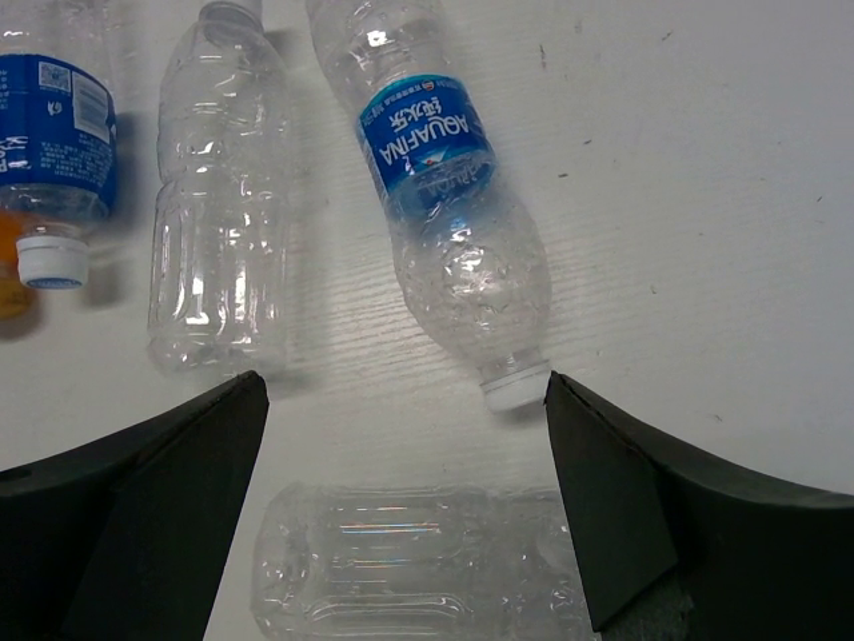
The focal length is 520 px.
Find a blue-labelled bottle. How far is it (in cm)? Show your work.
Location: (470, 254)
Opposite edges: (386, 213), (499, 172)
Size in pixels = sqrt((499 - 386)^2 + (213 - 172)^2) = 120 px
True size: about 5.3 cm
Depth = focal length * true size / size in pixels = 520 * 5.3 / 120 = 23.0 cm
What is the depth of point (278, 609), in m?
0.261
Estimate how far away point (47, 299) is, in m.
0.310
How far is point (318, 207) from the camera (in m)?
0.289
